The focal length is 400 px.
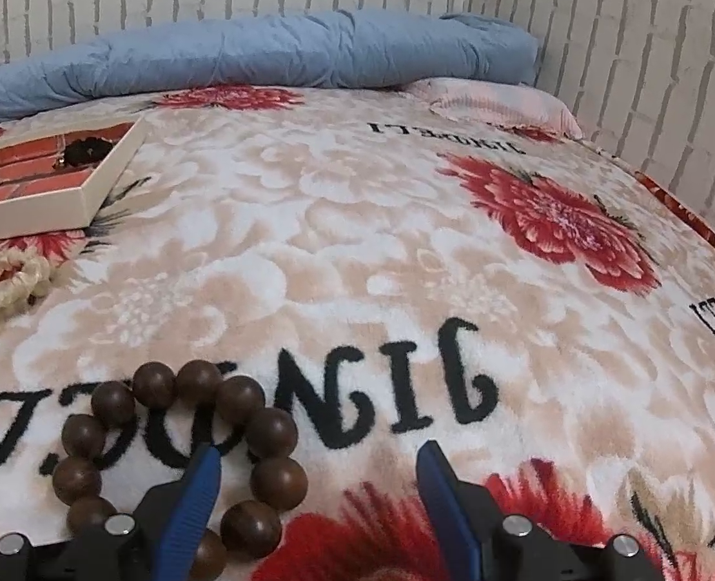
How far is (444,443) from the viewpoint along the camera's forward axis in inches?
5.95

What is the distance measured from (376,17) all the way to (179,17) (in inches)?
23.91

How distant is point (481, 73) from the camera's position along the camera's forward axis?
2.607 ft

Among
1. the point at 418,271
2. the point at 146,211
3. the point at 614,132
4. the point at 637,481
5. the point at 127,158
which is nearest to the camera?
the point at 637,481

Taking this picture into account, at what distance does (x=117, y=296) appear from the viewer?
0.645 ft

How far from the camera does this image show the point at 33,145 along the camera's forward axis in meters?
0.37

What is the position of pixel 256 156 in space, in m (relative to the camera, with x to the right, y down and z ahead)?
(-0.096, -0.135, 0.369)

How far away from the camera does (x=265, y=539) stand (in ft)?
0.32

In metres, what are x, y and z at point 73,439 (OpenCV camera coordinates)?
(-0.104, 0.052, 0.111)

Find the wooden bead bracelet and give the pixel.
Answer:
(180, 462)

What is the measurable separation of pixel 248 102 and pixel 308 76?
0.23 metres

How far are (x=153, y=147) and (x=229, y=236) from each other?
0.790 ft

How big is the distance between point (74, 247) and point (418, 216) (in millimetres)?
261

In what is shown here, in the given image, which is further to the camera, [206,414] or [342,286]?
[342,286]

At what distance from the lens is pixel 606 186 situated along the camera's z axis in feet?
1.94

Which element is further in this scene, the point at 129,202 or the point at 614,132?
the point at 614,132

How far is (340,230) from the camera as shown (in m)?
0.27

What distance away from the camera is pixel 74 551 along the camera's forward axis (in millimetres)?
54
